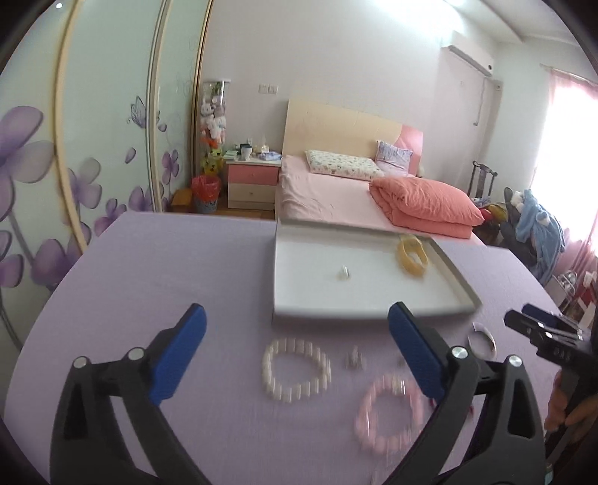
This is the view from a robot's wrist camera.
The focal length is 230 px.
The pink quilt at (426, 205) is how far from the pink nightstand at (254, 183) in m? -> 1.367m
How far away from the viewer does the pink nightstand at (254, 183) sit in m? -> 1.894m
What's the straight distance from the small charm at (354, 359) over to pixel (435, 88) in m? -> 2.819m
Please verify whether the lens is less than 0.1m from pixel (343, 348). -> no
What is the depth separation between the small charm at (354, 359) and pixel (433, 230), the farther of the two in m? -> 0.983m
